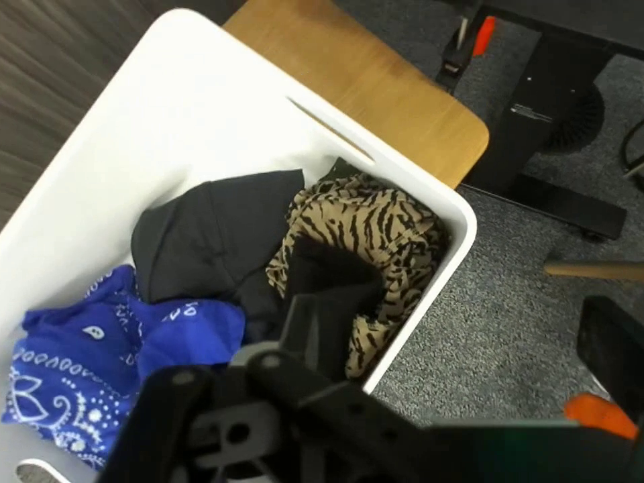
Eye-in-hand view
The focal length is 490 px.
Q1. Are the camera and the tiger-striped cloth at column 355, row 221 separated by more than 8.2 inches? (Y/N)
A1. Y

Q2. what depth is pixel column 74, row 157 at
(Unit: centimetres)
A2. 41.1 centimetres

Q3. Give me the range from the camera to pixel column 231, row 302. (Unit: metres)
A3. 0.473 metres

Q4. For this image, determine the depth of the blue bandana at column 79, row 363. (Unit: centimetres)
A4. 41.3 centimetres

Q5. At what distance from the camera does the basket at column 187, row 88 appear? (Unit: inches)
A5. 18.0 inches

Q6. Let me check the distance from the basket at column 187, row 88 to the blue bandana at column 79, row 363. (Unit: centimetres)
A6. 25.2 centimetres

